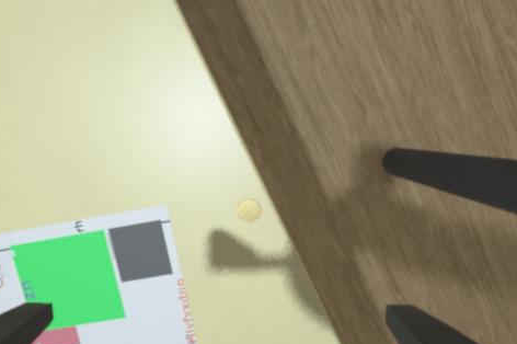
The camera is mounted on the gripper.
Taken left-right from the claw, the coin located at <249, 210> is located 1 centimetre to the right.
The sheet of paper located at <91, 293> lies at roughly 33 centimetres from the camera.
You point straight at point <211, 159> after moving 2 centimetres to the left and 3 centimetres up.
The approach-axis offset between the TCP and the coin located at <249, 210> is 20 centimetres.
